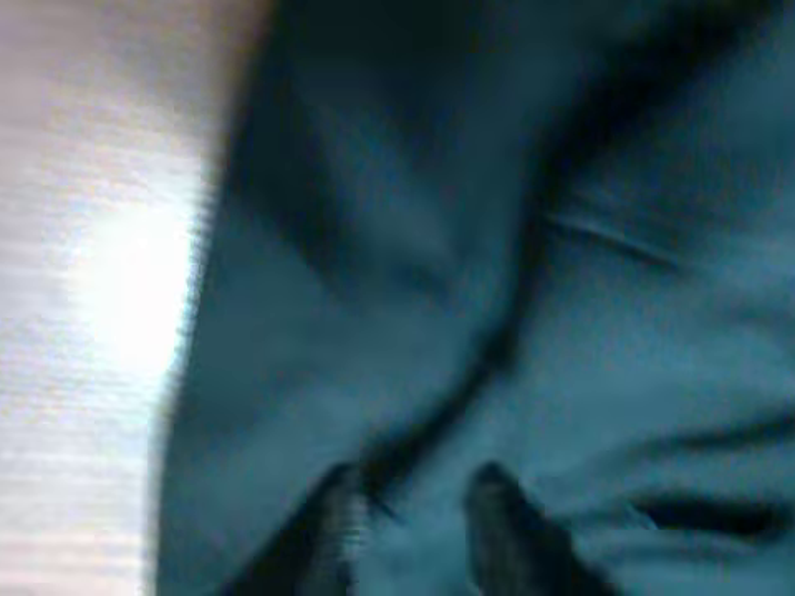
forward reach from the gripper tips to the dark fabric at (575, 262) ... 5.6 cm
the dark fabric alignment move from the gripper's centerline ... 4.1 cm to the right, then 2.0 cm up
